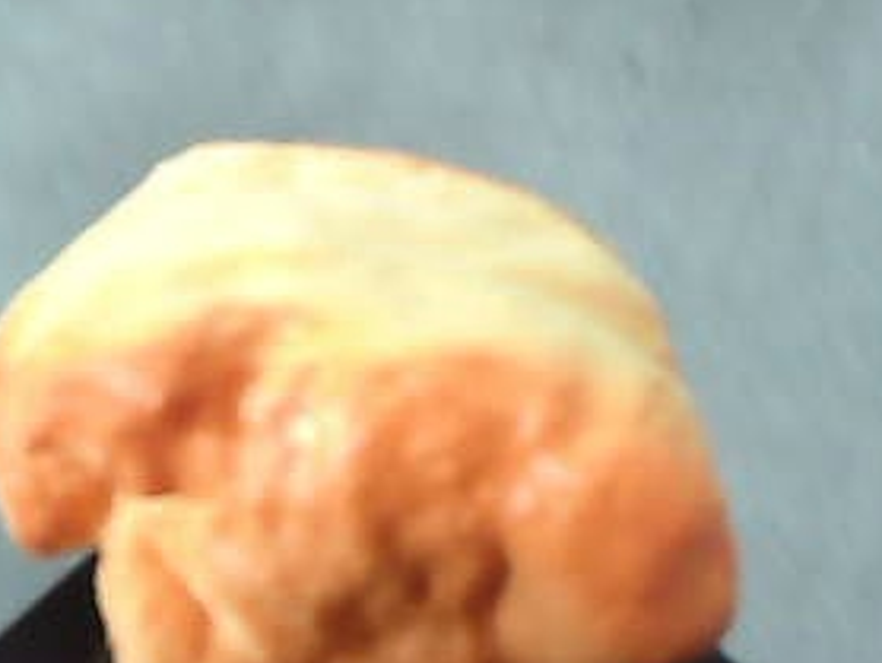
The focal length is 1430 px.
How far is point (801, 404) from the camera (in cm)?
33.1
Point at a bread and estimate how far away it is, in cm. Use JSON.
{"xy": [360, 496], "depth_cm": 7.7}
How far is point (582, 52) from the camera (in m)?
0.399
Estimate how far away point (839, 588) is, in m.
0.310
